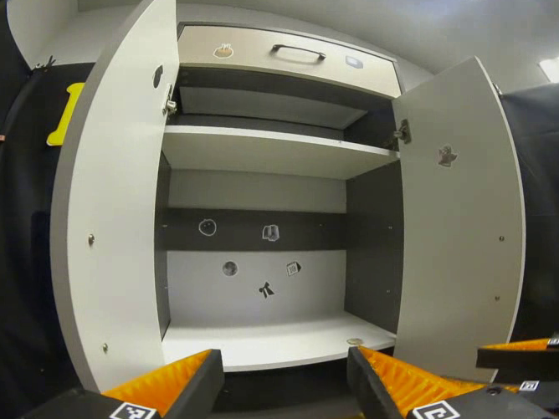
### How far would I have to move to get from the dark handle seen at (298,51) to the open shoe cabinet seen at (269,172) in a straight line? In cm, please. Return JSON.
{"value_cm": 35.6}

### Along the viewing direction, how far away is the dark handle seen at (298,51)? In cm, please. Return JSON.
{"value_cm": 49.6}

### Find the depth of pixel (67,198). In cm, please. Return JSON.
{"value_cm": 12.7}

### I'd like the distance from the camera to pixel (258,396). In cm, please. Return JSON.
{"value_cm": 48.1}

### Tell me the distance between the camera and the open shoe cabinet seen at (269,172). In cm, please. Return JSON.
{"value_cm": 69.2}

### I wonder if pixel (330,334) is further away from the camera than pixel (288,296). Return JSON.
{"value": false}

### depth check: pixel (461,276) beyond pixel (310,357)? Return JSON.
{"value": false}

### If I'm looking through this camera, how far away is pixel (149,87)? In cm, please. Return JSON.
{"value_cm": 27.8}

